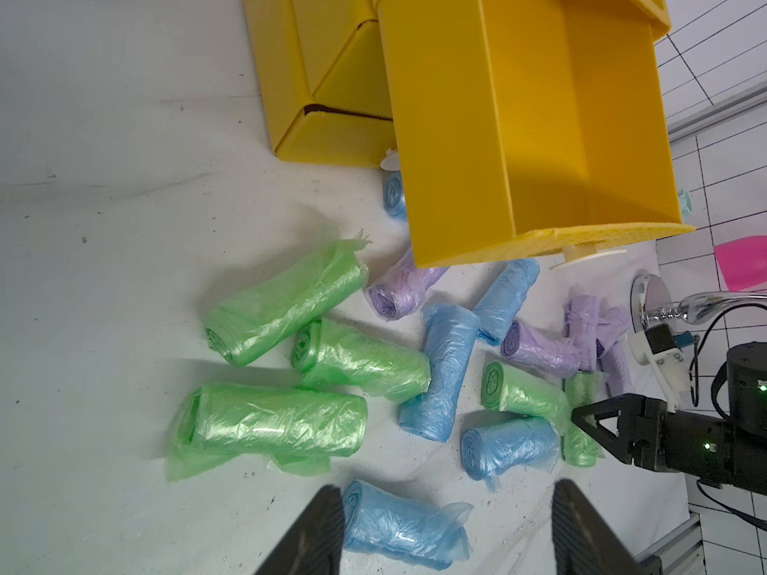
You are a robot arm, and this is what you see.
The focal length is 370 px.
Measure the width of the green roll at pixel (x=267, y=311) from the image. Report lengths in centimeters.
3.5 cm
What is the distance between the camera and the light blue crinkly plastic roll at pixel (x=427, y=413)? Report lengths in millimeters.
301 mm
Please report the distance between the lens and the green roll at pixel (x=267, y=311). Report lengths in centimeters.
23.2 cm
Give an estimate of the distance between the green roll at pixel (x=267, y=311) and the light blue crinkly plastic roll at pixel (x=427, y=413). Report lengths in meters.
0.144 m
